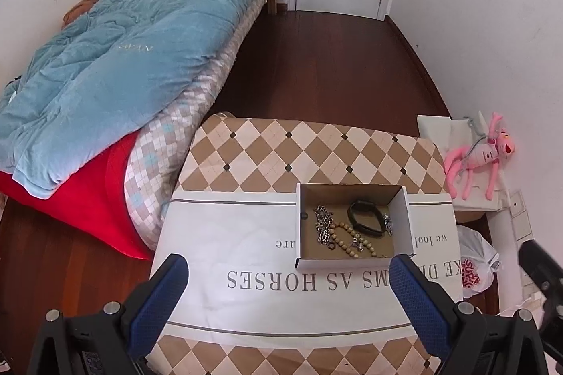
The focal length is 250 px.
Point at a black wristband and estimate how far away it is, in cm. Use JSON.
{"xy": [360, 205], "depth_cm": 41.1}
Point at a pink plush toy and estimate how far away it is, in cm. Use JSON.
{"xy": [482, 153], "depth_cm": 71.5}
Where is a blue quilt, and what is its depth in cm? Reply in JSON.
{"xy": [101, 79], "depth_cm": 37.9}
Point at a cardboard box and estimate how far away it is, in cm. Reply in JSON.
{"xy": [390, 198], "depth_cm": 41.2}
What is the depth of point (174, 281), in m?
0.093
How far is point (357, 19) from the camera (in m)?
1.860
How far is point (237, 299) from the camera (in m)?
0.353
